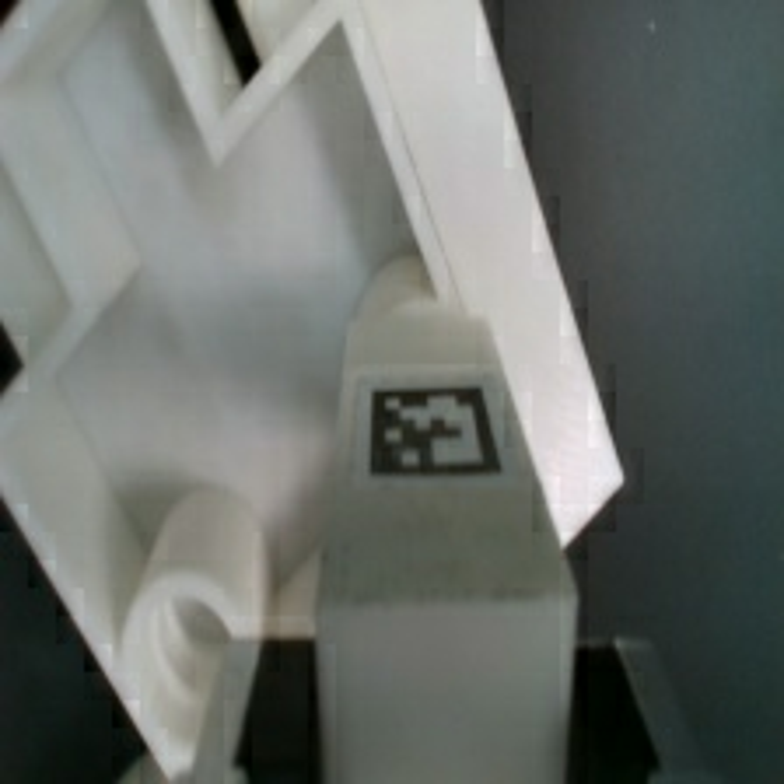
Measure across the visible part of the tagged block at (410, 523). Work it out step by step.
True size ≈ 2.9 cm
Edge pixels: (334, 523), (551, 523)
Apparent size = 551 - 334 = 217 px
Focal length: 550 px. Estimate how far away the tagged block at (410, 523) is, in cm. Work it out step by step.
Distance from the camera = focal length · true size / apparent size = 550 · 2.9 / 217 = 7.4 cm
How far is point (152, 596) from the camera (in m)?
0.14
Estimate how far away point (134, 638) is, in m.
0.14
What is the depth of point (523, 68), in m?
0.14
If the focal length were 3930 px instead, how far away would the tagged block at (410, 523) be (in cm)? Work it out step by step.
Distance from the camera = focal length · true size / apparent size = 3930 · 2.9 / 217 = 52.5 cm
